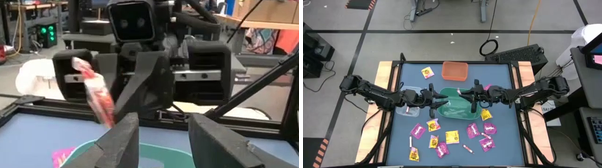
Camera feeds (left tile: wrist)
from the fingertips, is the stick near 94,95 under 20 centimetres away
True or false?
True.

